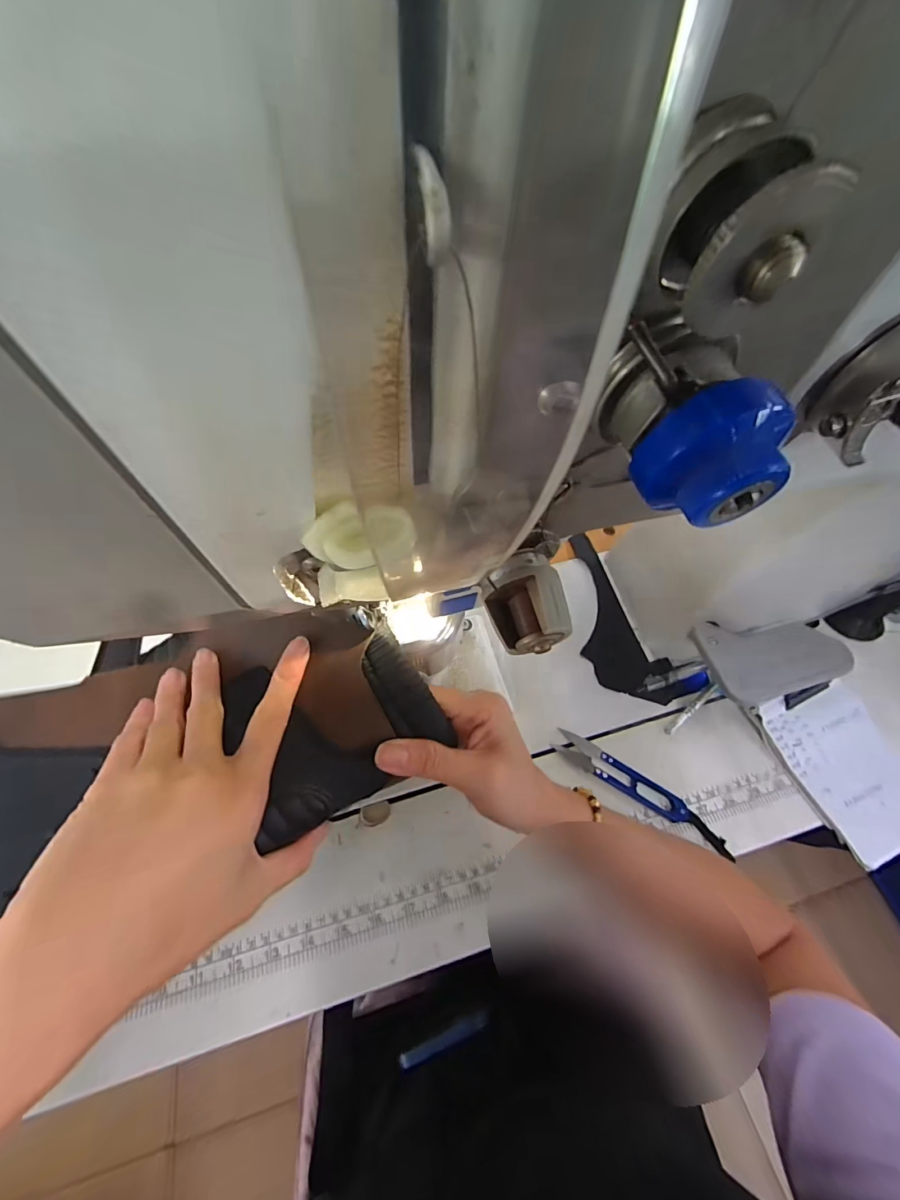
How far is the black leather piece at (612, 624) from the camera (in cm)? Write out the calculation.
Endpoints: (571, 540), (702, 690)
True size ~ 20.4 cm
Size in the image = sqrt((702 - 571)**2 + (690 - 540)**2) = 199 px
Focal length ~ 440 px
Depth = focal length * true size / size in the image = 440 * 20.4 / 199 = 45.1 cm
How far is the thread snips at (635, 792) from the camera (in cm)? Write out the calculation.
Endpoints: (555, 746), (734, 858)
True size ~ 18.5 cm
Size in the image = sqrt((734 - 555)**2 + (858 - 746)**2) = 211 px
Depth = focal length * true size / size in the image = 440 * 18.5 / 211 = 38.6 cm
